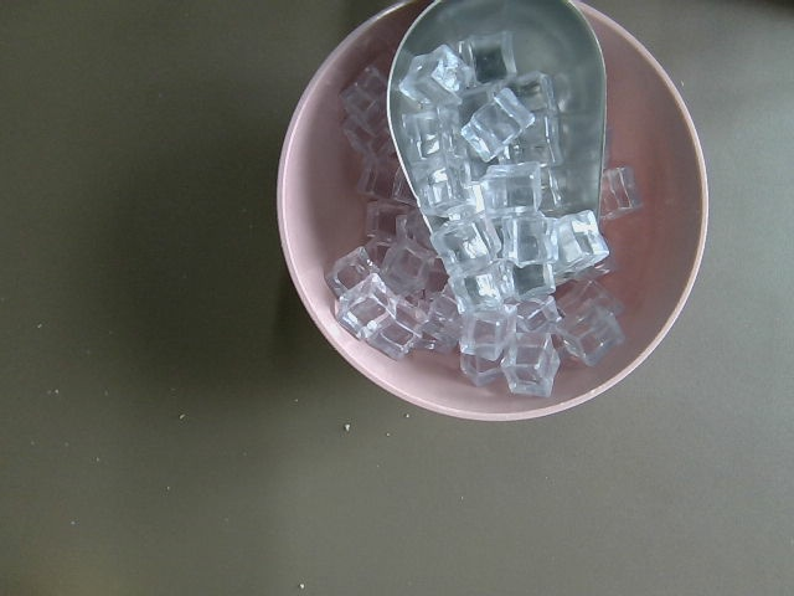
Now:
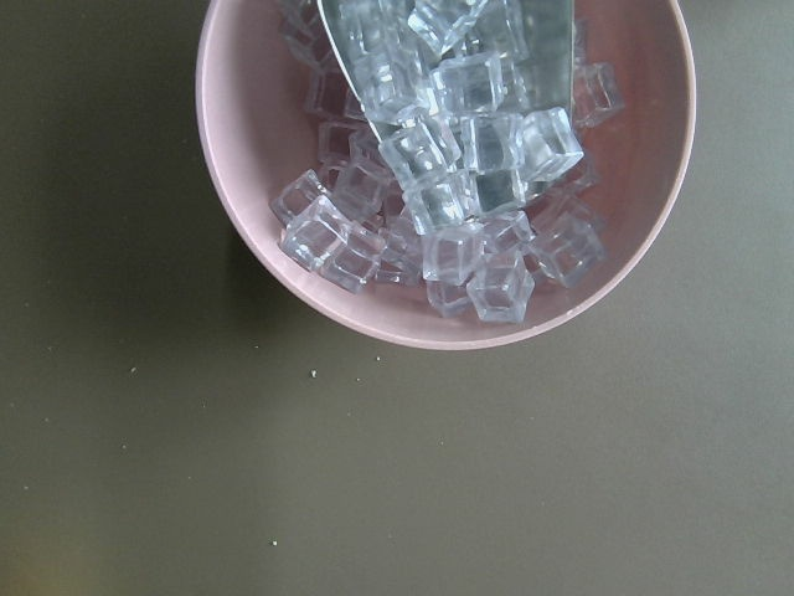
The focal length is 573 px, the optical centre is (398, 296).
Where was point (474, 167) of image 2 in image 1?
[512, 257]
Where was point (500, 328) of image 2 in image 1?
[529, 401]
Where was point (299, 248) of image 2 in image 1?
[349, 318]
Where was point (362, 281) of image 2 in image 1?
[404, 349]
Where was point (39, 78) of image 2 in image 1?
[115, 148]
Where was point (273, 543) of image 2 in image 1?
[300, 586]
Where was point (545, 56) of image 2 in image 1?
[577, 164]
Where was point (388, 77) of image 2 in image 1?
[442, 179]
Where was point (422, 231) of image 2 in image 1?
[463, 310]
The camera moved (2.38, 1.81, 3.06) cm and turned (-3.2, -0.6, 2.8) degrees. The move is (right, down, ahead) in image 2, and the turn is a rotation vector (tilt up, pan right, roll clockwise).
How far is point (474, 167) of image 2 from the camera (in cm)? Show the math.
Same point in image 1: (512, 257)
Lens distortion: small
Corrected for the turn = (512, 257) rotated by (3.2, 0.6, -2.8) degrees = (516, 219)
Parallax in y = 219 - 167 = 52 px
Pixels from centre = 219 - 296 = -77 px
Depth = (focal length * move down - pixels from centre * move ahead) / parallax = (573 * 1.81 - (-77) * 3.06) / 52 = (1037.13 - (-235.62)) / 52 = 1272.75 / 52 = 24.5 cm
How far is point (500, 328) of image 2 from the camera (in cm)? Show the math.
Same point in image 1: (529, 401)
Lens distortion: small
Corrected for the turn = (529, 401) rotated by (3.2, 0.6, -2.8) degrees = (538, 362)
Parallax in x = 538 - 500 = 38 px
Pixels from centre = 538 - 398 = 140 px
Depth = (focal length * move right - pixels from centre * move ahead) / parallax = (573 * 2.38 - 140 * 3.06) / 38 = (1363.74 - 428.4) / 38 = 935.34 / 38 = 24.6 cm
